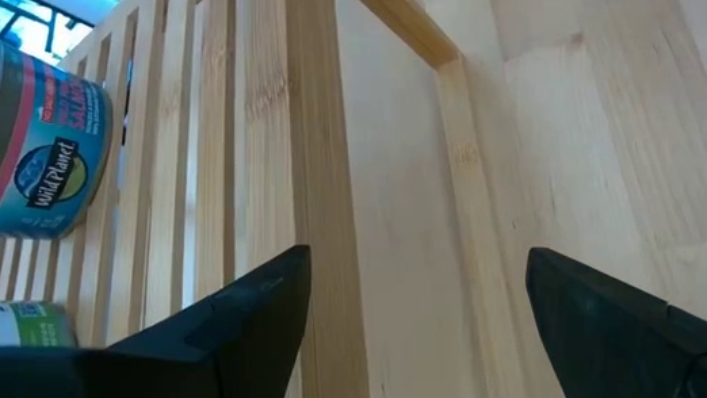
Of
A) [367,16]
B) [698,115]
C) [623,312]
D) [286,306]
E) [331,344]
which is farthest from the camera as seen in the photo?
[367,16]

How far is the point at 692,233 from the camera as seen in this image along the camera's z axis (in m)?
0.194

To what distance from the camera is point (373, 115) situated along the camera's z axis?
32.9 centimetres

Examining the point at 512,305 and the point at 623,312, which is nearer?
the point at 623,312

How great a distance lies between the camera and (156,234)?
6.23 inches

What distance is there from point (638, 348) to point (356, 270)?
0.257ft

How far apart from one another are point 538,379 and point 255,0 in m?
0.219

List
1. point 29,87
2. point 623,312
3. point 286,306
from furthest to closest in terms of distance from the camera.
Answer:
point 29,87, point 286,306, point 623,312

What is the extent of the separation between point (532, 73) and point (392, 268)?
0.494ft

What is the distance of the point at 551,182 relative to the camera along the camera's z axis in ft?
0.783

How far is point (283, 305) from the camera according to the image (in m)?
0.091

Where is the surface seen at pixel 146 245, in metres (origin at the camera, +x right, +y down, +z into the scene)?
(-0.077, 0.017, 0.166)

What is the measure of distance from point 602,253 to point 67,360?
23.3 cm

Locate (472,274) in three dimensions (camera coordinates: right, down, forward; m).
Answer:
(0.070, 0.044, 0.255)

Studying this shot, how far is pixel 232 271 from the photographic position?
0.130 meters

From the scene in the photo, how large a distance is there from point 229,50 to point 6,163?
99mm

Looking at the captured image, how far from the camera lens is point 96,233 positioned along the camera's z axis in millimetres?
191

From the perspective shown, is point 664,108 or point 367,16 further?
point 367,16

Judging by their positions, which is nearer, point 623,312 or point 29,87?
point 623,312

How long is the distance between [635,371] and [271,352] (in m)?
0.063

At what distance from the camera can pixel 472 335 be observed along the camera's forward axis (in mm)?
248

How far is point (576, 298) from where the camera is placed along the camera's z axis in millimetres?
81

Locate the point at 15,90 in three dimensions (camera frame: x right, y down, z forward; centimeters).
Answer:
(-13.1, -4.2, 17.4)
